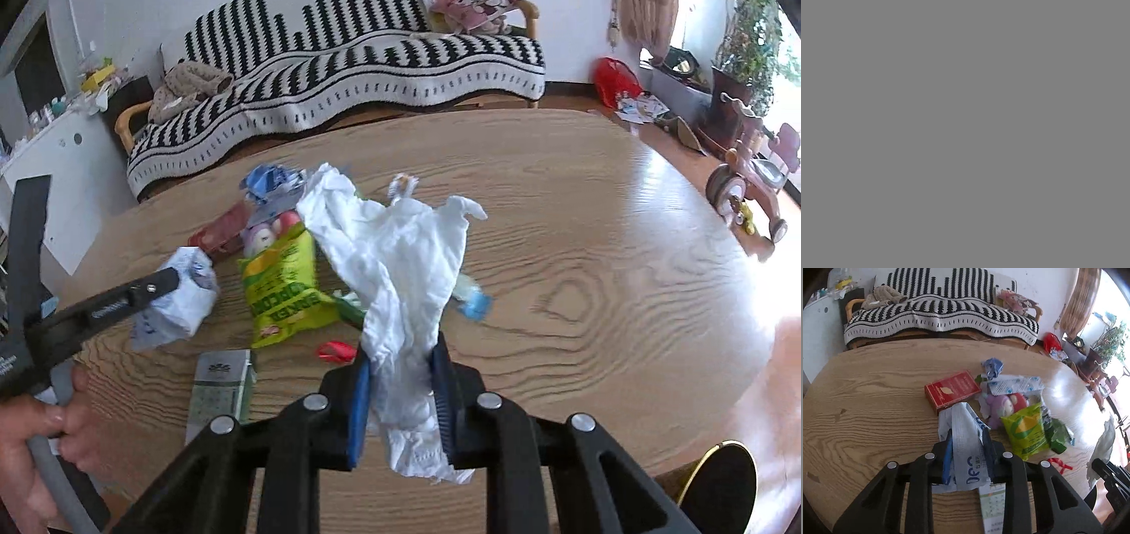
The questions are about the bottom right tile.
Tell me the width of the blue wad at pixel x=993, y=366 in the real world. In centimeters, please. 3.5 cm
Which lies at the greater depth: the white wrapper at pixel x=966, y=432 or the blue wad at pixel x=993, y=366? The blue wad
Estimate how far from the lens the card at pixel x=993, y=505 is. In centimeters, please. 11.8 cm
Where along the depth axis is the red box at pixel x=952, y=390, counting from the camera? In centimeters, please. 21.0 cm
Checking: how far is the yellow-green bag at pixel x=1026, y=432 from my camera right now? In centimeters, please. 15.9 cm
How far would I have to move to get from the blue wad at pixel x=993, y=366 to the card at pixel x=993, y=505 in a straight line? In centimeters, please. 21.1 cm
